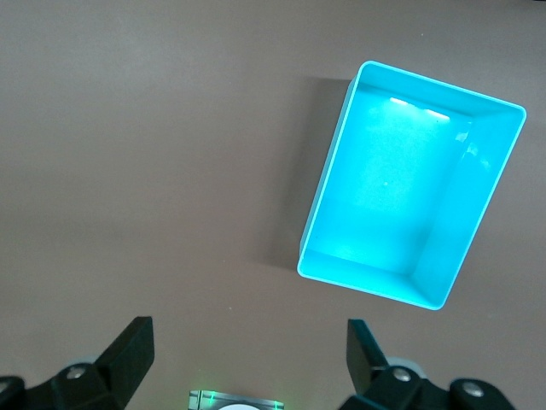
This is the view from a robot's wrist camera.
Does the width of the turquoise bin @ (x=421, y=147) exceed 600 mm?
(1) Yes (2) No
2
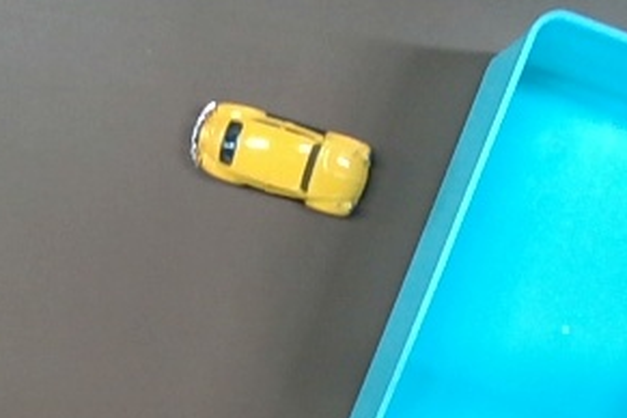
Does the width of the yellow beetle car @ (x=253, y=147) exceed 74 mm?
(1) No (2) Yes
1
